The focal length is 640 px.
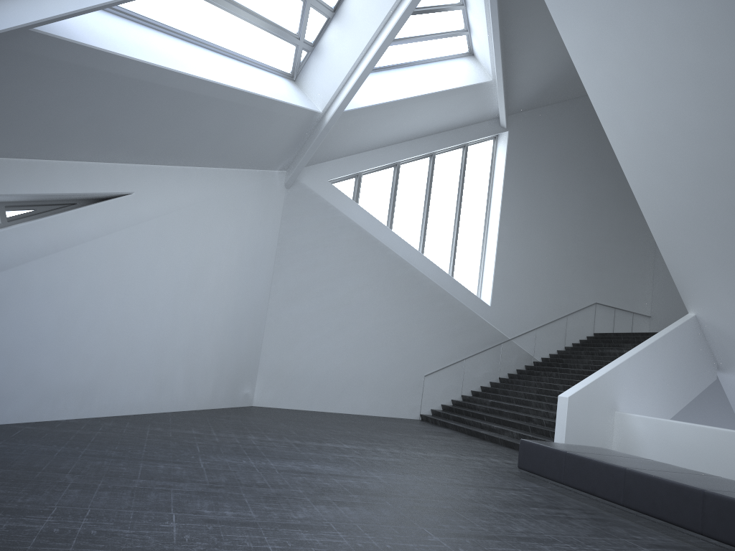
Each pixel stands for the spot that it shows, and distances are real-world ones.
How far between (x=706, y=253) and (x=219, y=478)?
11746 mm

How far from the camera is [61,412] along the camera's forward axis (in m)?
9.20

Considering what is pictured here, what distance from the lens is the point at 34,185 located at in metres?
8.63

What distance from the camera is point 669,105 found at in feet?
37.6

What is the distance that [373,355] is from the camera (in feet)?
58.0

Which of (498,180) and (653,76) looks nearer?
(653,76)

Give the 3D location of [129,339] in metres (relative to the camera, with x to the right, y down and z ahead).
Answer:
(-3.97, 1.07, 10.61)

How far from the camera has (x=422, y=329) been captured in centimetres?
1868

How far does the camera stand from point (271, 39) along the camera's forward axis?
41.8ft

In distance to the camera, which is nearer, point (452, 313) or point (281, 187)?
point (281, 187)

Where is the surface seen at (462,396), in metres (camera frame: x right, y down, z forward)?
(2.89, 3.67, 19.32)

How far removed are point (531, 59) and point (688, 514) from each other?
580 inches

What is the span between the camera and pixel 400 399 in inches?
713

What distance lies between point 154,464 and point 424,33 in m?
13.0

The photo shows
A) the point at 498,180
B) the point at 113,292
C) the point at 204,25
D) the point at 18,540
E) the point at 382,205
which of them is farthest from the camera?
the point at 498,180

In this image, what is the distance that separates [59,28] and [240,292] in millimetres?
7816

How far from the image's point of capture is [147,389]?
11247 mm

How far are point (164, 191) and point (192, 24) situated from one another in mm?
2873

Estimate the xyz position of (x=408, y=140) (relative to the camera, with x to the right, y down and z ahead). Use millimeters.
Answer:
(1188, -3962, 18641)

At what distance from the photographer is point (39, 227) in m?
8.60

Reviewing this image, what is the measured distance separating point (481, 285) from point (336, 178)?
640cm

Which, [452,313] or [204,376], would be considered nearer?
[204,376]

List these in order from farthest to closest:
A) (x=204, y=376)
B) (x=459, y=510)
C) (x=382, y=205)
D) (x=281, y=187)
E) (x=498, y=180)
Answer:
(x=498, y=180), (x=382, y=205), (x=281, y=187), (x=204, y=376), (x=459, y=510)
